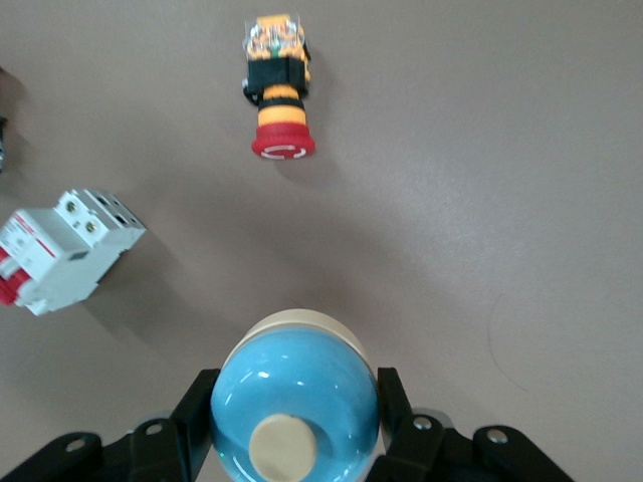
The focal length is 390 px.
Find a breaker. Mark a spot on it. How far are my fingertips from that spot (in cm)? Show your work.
Where the fingertips would meet: at (298, 384), depth ~ 16.4 cm
Breaker: at (58, 250), depth ~ 21.3 cm
Forward = object depth - fingertip depth = 21.3 - 16.4 = 4.9 cm
Right of the fingertips ~ -13.6 cm
Down from the fingertips ~ -5.5 cm
Total distance = sqrt(forward**2 + right**2 + down**2) = sqrt(4.9**2 + (-13.6)**2 + (-5.5)**2) = 15.5 cm
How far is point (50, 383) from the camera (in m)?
0.292
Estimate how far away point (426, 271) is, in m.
0.248
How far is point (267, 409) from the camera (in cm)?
11.6
